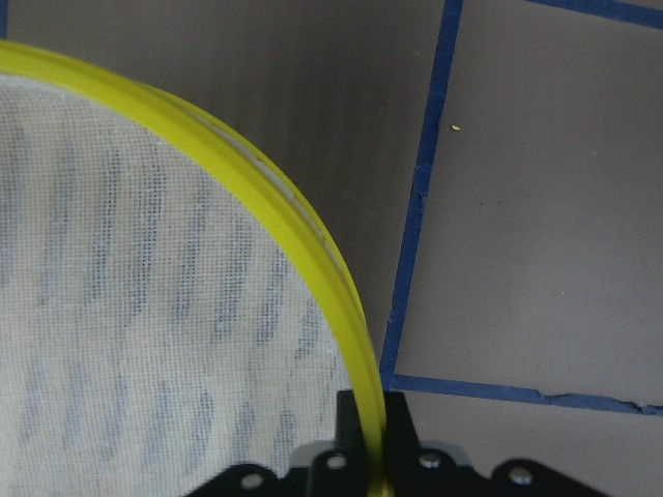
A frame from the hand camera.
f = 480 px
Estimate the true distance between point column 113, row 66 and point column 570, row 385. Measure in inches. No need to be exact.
13
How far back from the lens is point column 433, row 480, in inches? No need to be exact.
4
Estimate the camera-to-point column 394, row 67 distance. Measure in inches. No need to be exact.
11
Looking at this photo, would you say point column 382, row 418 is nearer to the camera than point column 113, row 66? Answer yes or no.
Yes.
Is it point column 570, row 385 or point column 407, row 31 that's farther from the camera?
point column 570, row 385
